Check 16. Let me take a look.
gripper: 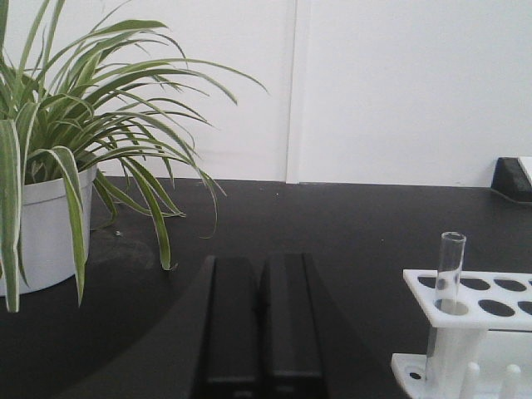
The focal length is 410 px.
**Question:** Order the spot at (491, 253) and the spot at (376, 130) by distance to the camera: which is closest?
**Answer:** Looks like the spot at (491, 253).

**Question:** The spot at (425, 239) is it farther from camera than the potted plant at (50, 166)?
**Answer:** yes

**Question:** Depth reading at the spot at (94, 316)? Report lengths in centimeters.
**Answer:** I'd estimate 41.8 cm.

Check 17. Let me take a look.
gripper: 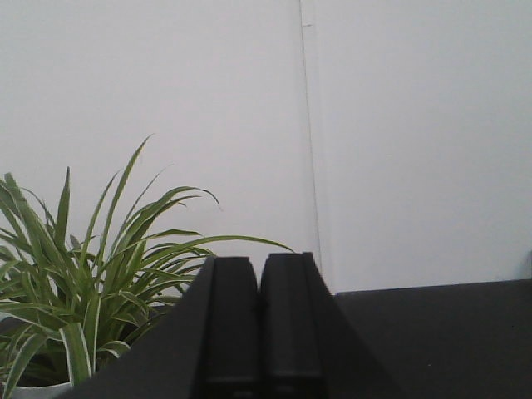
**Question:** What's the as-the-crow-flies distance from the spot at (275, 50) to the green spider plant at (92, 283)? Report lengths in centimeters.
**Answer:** Close to 55.9 cm.

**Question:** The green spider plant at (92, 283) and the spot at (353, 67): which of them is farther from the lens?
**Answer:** The spot at (353, 67).

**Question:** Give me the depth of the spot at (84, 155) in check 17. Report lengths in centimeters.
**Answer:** Roughly 87.4 cm from the viewpoint.

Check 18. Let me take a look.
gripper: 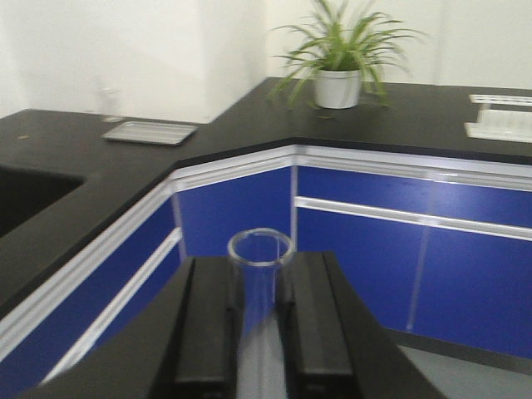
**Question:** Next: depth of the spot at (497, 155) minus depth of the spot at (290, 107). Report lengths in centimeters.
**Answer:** Something like -38.2 cm.

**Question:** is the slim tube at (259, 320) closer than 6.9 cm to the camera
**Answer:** no

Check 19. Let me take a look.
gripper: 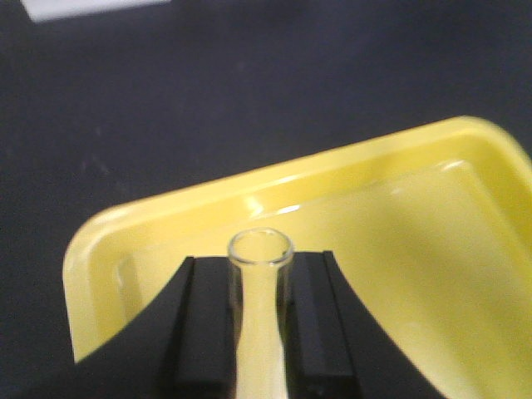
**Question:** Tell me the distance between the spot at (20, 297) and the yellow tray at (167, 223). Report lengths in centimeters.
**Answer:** Looks like 10.3 cm.

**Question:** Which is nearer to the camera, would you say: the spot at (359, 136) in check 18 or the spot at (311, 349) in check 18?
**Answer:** The spot at (311, 349) in check 18 is closest.

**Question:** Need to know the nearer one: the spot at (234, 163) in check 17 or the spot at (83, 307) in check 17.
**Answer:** Should be the spot at (83, 307) in check 17.

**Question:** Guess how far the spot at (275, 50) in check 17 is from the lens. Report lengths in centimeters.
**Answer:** Approximately 83.3 cm.

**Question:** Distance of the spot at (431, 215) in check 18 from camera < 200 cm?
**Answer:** yes

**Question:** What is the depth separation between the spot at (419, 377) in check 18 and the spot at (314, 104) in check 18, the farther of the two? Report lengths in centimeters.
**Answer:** About 136.1 cm.

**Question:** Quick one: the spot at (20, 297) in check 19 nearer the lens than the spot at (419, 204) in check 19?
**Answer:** yes

